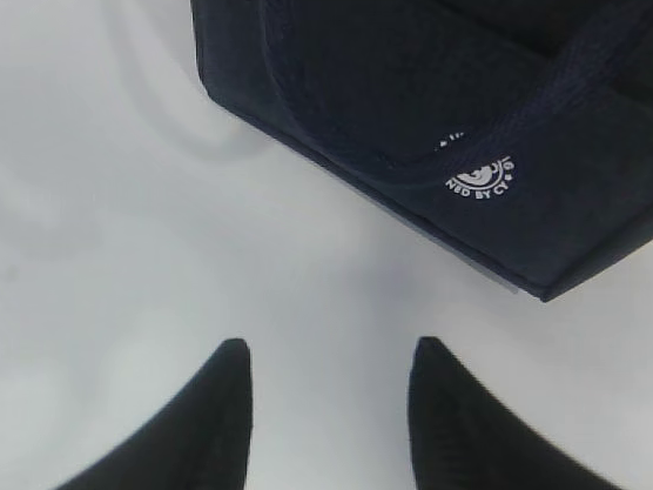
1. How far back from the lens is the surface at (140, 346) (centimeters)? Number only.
29.1
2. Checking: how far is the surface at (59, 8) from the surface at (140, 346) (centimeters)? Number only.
22.5
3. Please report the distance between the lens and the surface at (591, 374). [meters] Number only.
0.303
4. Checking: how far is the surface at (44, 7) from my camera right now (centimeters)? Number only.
36.2
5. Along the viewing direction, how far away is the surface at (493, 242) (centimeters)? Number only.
27.6
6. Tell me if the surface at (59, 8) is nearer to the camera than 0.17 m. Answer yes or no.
No
